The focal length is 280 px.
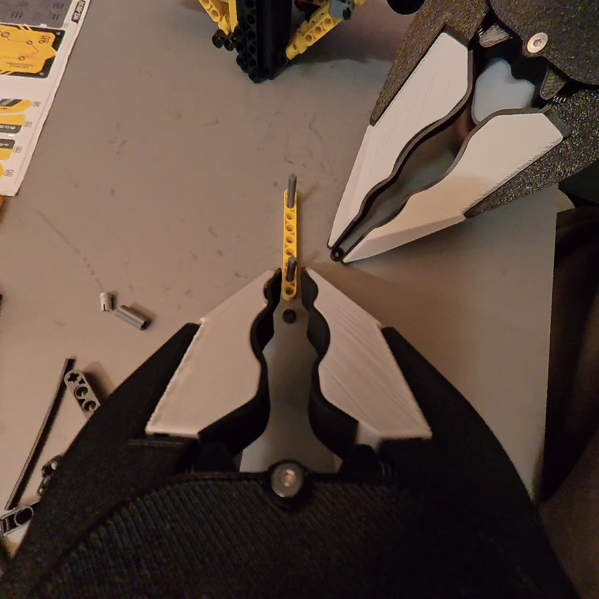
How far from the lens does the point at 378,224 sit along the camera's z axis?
150 mm

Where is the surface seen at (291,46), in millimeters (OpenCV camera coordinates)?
(-6, -184, 206)

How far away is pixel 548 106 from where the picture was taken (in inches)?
4.48

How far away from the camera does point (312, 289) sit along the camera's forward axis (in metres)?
0.119

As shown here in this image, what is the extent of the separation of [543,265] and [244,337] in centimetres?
20.2

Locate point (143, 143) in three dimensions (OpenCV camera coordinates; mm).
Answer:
(-105, -104, 187)

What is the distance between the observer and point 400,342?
9.0 cm

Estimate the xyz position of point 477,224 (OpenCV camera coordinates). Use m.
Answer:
(0.118, -0.049, 0.191)

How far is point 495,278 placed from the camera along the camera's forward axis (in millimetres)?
180

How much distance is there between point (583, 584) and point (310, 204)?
21.6 cm

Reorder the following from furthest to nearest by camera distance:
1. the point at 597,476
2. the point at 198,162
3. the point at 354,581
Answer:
the point at 198,162, the point at 597,476, the point at 354,581

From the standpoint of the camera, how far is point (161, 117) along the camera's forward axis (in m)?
0.195

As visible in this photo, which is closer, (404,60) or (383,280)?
(404,60)

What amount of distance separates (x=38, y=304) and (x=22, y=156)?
0.337 ft

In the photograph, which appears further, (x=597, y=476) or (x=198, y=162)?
(x=198, y=162)

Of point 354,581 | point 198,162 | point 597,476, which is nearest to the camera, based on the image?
point 354,581

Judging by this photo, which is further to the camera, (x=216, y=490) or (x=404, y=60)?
(x=404, y=60)

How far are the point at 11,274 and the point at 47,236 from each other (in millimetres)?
28

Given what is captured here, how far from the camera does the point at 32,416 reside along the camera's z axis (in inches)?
5.23

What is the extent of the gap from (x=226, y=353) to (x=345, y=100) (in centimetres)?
22.0

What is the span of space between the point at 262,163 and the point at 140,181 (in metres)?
0.079

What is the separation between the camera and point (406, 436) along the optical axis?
64mm

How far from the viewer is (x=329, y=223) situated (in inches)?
7.17
